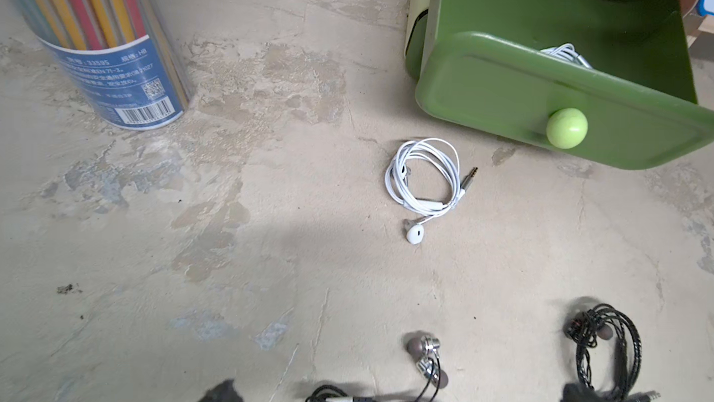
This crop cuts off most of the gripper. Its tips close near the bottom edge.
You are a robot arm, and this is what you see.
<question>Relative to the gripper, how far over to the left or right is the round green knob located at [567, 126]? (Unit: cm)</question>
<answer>About 10.0 cm to the right.</answer>
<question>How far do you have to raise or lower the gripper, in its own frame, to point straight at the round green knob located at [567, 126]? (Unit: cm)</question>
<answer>It's 3.9 cm up.</answer>
